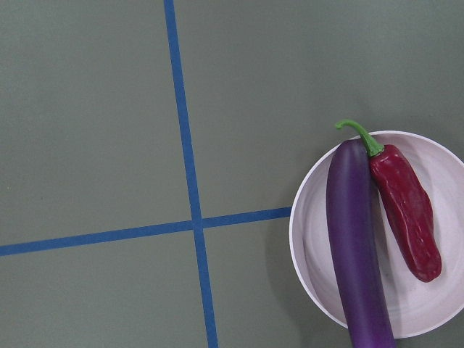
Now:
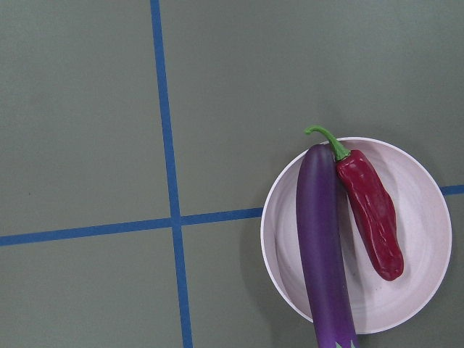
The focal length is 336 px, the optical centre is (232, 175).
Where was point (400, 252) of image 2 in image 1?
[438, 252]
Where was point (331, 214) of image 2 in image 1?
[366, 214]
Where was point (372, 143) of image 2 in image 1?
[406, 137]
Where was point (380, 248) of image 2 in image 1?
[417, 248]
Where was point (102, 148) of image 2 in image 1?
[117, 149]
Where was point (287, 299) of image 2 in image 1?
[318, 304]
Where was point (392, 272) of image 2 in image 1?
[429, 274]
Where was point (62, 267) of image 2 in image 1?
[80, 275]
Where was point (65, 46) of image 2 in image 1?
[73, 38]
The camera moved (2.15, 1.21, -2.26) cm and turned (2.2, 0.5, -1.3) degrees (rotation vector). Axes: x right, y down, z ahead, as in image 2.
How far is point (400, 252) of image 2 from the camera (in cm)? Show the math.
Same point in image 1: (438, 252)
Lens distortion: small
Corrected for the turn = (438, 252) rotated by (-2.2, -0.5, 1.3) degrees = (434, 270)
Parallax in x = 434 - 400 = 34 px
Pixels from centre = 434 - 232 = 202 px
Depth = (focal length * move right - pixels from centre * move ahead) / parallax = (336 * 2.15 - 202 * (-2.26)) / 34 = (722.4 - (-456.52)) / 34 = 1178.92 / 34 = 34.7 cm
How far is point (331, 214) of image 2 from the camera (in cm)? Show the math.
Same point in image 1: (366, 214)
Lens distortion: small
Corrected for the turn = (366, 214) rotated by (-2.2, -0.5, 1.3) degrees = (362, 230)
Parallax in x = 362 - 331 = 31 px
Pixels from centre = 362 - 232 = 130 px
Depth = (focal length * move right - pixels from centre * move ahead) / parallax = (336 * 2.15 - 130 * (-2.26)) / 31 = (722.4 - (-293.8)) / 31 = 1016.2 / 31 = 32.8 cm
